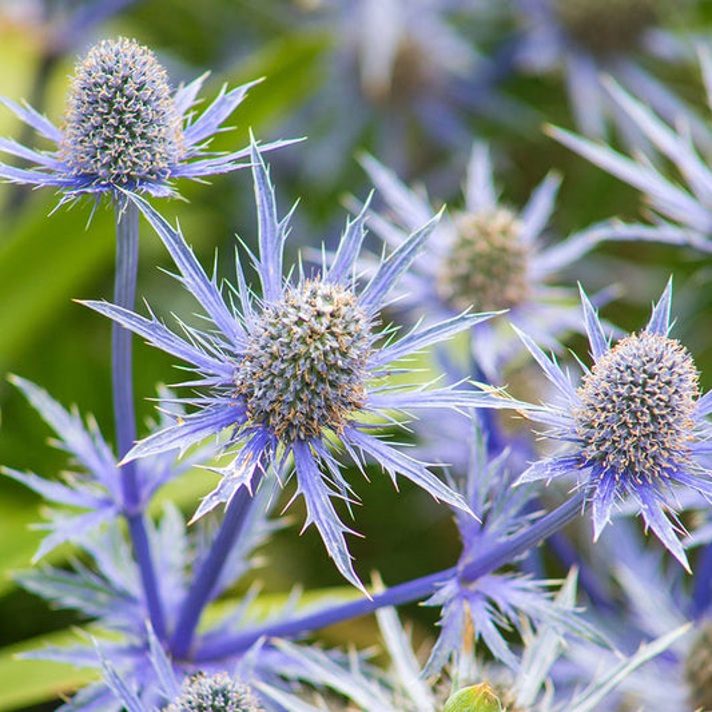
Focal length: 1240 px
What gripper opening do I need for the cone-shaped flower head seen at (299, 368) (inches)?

2.3 inches

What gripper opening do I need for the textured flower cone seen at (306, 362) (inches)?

0.6 inches

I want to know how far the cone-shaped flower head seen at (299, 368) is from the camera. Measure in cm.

15.9 centimeters

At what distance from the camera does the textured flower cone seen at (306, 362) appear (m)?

0.159 meters

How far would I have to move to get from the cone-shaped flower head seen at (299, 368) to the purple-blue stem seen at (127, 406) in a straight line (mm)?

26 millimeters

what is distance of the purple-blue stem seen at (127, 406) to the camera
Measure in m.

0.169 meters

